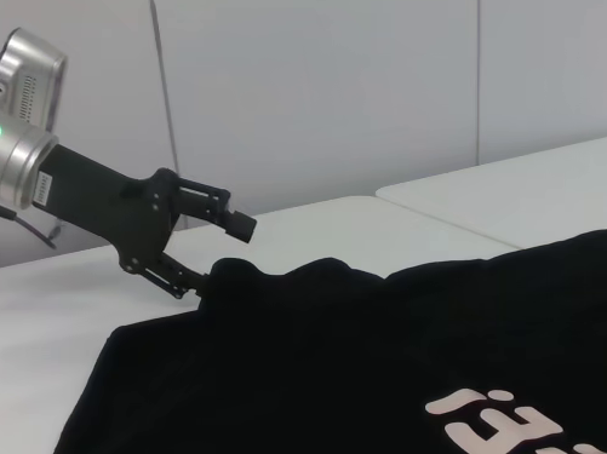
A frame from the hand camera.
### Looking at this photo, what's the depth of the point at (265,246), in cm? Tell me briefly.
The distance from the camera to the point at (265,246) is 69.1 cm.

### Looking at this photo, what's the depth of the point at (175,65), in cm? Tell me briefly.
The distance from the camera to the point at (175,65) is 77.2 cm.

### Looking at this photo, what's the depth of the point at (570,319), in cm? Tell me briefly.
The distance from the camera to the point at (570,319) is 48.6 cm.

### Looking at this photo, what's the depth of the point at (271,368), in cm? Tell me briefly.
The distance from the camera to the point at (271,368) is 44.6 cm.

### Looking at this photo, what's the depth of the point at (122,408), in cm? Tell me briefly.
The distance from the camera to the point at (122,408) is 41.4 cm.

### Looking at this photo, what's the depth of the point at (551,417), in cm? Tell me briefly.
The distance from the camera to the point at (551,417) is 38.0 cm.

